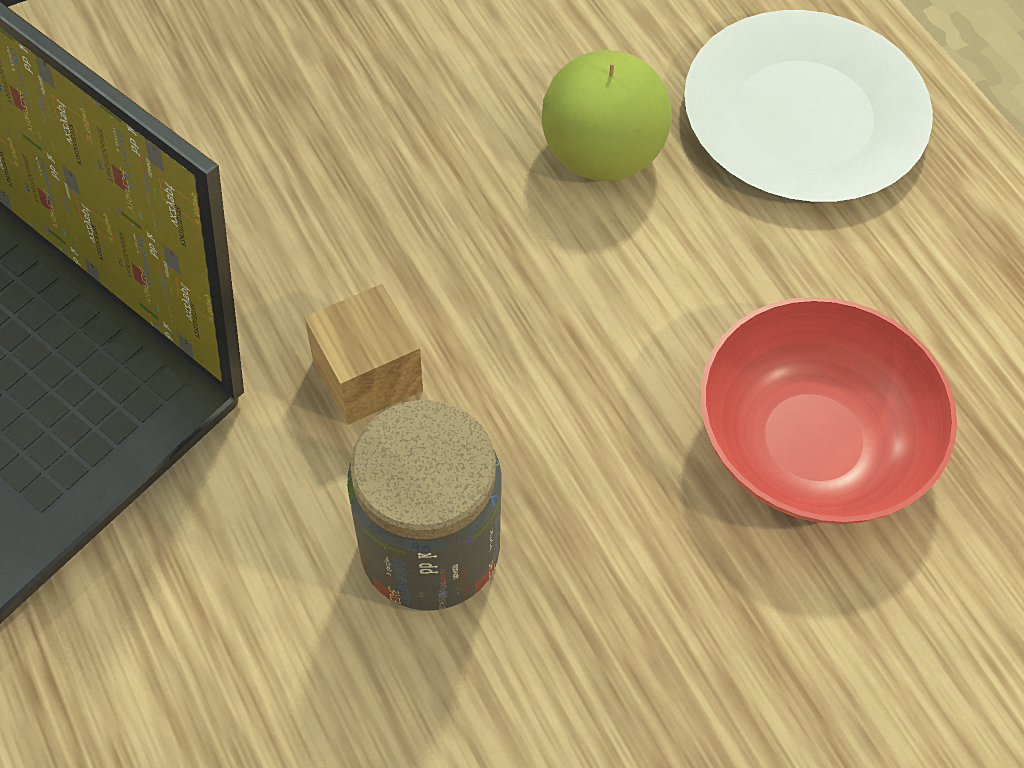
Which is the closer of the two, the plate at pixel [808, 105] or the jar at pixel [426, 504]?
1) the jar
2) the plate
1) the jar
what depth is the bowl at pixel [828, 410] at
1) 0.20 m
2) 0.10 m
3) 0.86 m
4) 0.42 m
3) 0.86 m
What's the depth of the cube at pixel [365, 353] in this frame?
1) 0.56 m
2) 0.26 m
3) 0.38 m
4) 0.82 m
4) 0.82 m
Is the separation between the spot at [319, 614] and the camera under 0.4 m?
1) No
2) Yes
1) No
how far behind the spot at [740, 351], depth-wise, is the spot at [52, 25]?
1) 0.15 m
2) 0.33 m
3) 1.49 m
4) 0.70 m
1) 0.15 m
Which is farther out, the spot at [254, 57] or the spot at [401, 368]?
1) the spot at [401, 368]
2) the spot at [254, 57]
2) the spot at [254, 57]
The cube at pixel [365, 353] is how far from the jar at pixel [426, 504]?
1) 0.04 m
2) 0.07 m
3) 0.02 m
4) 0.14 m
4) 0.14 m
